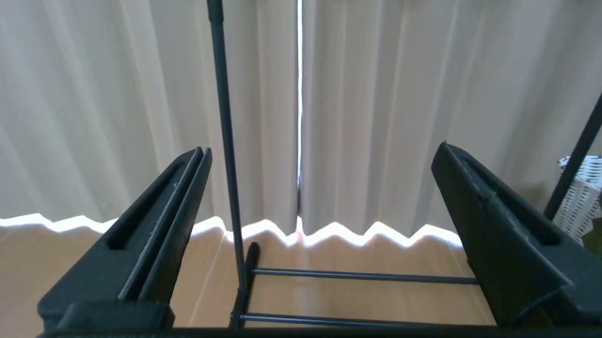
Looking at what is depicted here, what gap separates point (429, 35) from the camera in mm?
775

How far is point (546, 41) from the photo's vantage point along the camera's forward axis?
746 mm

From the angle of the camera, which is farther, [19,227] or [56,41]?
[19,227]

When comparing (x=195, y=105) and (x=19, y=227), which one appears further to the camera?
(x=19, y=227)

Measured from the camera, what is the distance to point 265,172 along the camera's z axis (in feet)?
3.410

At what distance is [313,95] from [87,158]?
2.621 feet

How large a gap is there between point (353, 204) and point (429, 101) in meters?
0.400

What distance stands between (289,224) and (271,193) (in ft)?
0.424

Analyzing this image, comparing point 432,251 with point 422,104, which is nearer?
point 422,104

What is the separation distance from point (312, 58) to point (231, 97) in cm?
25.6

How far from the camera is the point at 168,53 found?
849mm

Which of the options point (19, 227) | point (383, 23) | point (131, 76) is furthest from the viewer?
point (19, 227)

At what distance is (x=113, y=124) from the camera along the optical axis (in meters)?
0.974

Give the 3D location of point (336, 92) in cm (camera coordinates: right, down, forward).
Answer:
(11.4, -21.3, 87.7)

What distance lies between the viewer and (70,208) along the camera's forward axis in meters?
1.169

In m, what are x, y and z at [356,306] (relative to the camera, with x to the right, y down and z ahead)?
(0.172, 0.401, 0.876)

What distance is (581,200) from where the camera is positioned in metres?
0.624

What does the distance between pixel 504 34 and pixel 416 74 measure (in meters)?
0.223

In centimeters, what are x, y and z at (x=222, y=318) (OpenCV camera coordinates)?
(-20.2, 41.7, 83.7)

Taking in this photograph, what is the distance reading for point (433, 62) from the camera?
797mm

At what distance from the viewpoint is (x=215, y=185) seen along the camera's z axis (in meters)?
1.051

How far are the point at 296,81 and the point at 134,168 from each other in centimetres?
64.2

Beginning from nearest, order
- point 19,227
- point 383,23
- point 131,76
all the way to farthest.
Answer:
point 383,23, point 131,76, point 19,227
